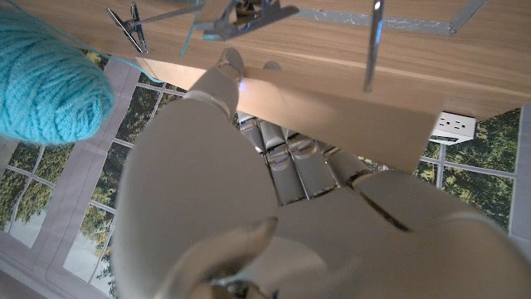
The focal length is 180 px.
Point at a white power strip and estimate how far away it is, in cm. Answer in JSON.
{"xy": [454, 129], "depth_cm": 42.1}
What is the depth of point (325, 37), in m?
0.34
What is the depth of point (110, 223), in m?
0.59
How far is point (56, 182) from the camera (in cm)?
65.2
